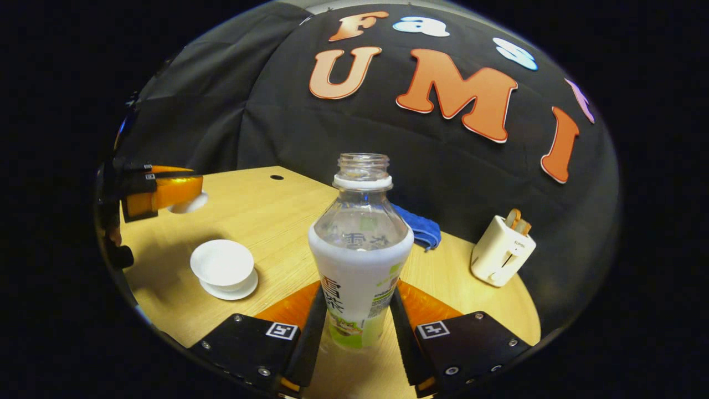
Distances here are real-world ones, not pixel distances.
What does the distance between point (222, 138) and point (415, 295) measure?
2.969 feet

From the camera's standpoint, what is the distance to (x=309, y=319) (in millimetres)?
79

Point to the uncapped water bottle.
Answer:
[360, 266]

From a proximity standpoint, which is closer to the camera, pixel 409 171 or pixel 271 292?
pixel 271 292

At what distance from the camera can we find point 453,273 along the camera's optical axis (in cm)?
33.9

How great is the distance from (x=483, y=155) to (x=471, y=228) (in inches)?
10.38

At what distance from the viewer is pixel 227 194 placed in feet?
1.34

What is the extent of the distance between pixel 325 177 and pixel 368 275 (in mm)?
610

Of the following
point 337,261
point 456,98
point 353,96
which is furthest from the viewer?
point 353,96

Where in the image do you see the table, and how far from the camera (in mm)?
[266, 216], 370 mm

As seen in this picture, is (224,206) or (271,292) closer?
(271,292)

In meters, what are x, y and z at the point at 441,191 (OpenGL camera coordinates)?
(0.257, 0.044, -0.495)

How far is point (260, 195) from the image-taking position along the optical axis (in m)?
0.45

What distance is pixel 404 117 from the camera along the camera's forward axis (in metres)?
0.46

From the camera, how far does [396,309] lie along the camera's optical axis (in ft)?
0.31

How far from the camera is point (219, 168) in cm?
63.2

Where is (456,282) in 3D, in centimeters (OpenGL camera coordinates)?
(21.7, -19.4, -30.8)

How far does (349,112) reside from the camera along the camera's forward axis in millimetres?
525

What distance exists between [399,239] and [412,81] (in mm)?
577
